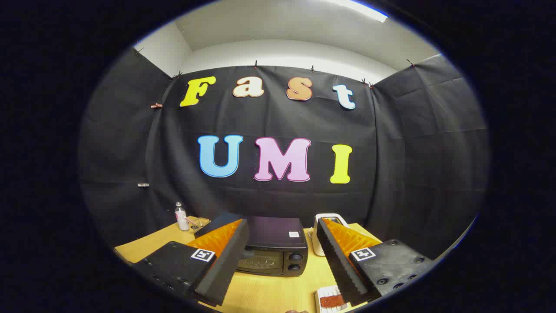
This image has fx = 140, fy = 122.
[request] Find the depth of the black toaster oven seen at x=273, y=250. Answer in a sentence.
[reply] The depth is 0.291m.
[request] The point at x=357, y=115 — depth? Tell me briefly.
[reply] Looks like 0.975m.
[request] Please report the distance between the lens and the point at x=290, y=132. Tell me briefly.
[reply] 0.917m, roughly.
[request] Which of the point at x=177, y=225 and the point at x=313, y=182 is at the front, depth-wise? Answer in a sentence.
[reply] The point at x=177, y=225 is closest.
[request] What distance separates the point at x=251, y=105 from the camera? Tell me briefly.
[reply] 0.898m from the camera.
